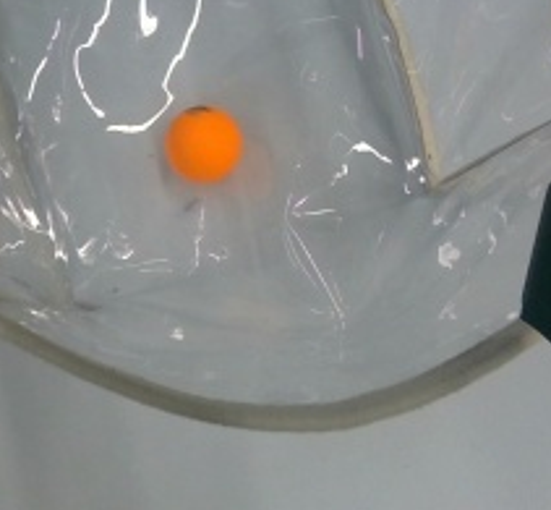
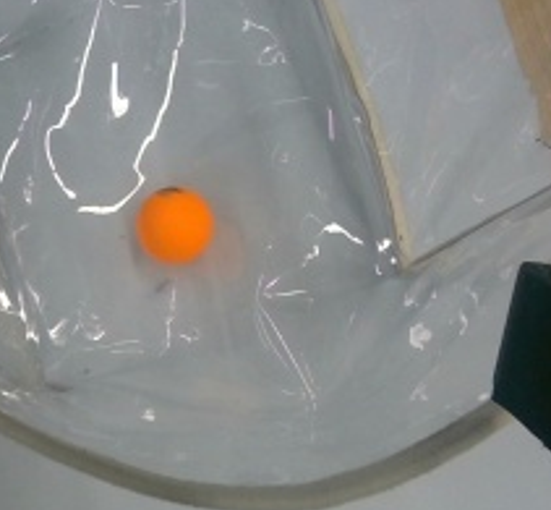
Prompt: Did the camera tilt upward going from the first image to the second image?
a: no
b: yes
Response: b

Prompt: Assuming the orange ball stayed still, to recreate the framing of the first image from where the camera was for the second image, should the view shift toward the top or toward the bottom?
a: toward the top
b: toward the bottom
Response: b

